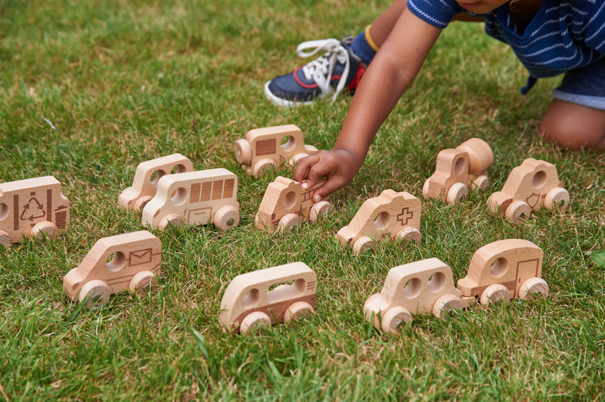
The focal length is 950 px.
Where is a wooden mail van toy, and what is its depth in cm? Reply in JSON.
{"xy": [116, 268], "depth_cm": 98.8}
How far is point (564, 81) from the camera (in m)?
1.41
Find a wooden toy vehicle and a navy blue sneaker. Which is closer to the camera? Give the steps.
Wooden toy vehicle: at (195, 200), depth ≈ 110.4 cm
Navy blue sneaker: at (318, 74), depth ≈ 147.7 cm
Comparison: 110.4 < 147.7
Closer: wooden toy vehicle
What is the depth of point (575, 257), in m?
1.09
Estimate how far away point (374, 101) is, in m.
1.19
